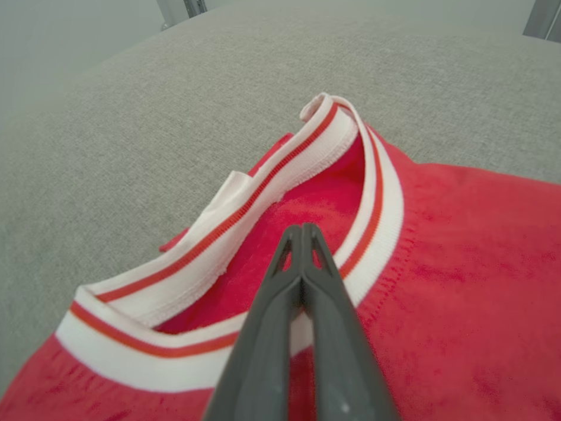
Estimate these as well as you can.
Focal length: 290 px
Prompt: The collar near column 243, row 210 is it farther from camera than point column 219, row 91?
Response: Nope.

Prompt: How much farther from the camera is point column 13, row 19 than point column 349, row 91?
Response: 33.8 centimetres.

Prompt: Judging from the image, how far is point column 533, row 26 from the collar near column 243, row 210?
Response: 63.2 centimetres.

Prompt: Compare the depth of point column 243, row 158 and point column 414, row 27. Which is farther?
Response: Point column 414, row 27.

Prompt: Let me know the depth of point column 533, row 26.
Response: 45.4 centimetres.

